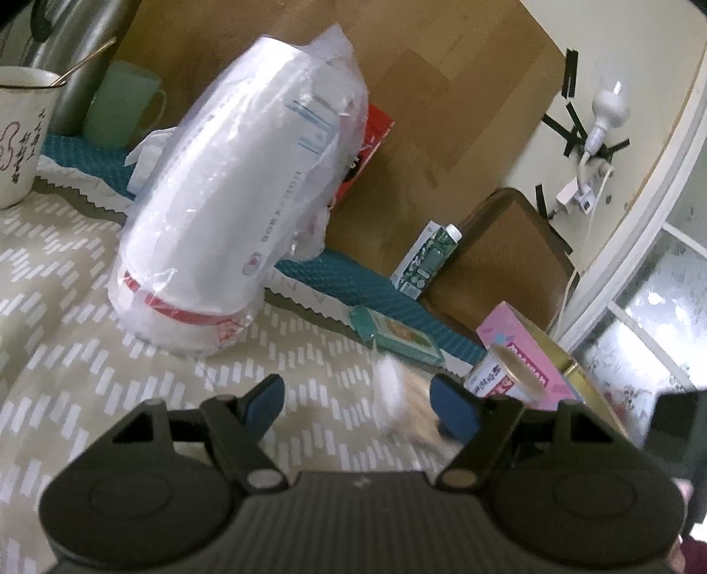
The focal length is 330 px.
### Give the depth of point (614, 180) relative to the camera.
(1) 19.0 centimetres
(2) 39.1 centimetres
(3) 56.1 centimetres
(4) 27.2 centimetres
3

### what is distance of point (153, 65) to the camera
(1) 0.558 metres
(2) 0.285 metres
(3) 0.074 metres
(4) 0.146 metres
2

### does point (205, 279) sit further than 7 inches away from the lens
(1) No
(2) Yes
1

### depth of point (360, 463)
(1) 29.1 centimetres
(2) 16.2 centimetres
2

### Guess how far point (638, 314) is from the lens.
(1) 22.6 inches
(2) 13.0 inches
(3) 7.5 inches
1

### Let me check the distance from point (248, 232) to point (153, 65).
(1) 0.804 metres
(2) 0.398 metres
2

